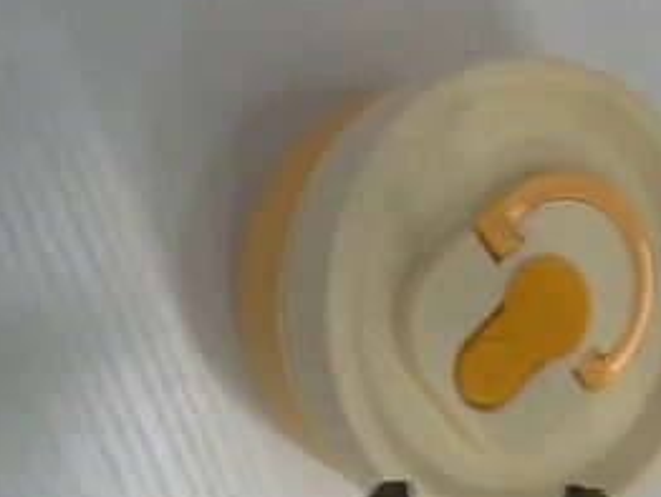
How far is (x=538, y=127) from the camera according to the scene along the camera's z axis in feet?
0.742

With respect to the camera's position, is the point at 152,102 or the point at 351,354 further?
the point at 152,102

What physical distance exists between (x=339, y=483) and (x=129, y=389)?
65 mm

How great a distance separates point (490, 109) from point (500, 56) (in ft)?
0.268

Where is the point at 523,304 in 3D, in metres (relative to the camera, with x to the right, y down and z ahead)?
(0.045, 0.013, 0.225)

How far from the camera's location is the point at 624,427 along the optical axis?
0.791ft

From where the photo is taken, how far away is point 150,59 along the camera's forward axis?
0.256m

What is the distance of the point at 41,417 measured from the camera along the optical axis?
248 millimetres

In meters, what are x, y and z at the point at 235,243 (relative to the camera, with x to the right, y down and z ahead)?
(-0.024, -0.001, 0.266)

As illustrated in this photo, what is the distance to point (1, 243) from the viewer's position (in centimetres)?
24.4

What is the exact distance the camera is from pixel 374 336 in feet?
0.706

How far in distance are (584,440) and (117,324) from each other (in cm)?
11.9

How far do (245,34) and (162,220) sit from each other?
2.05 inches

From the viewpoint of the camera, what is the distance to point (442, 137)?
219 millimetres

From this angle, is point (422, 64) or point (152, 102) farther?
point (422, 64)

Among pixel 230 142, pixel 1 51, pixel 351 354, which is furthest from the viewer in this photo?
pixel 230 142

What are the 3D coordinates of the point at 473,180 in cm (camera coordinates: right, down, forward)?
(3.2, -1.5, 22.2)

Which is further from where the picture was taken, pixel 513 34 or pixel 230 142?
pixel 513 34

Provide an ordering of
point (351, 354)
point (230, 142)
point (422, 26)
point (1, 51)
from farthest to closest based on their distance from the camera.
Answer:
point (422, 26)
point (230, 142)
point (1, 51)
point (351, 354)

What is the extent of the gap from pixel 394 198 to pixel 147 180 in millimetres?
71

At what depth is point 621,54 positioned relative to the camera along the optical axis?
0.316 metres

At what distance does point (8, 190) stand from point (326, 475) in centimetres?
11.0

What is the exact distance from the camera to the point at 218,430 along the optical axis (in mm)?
266
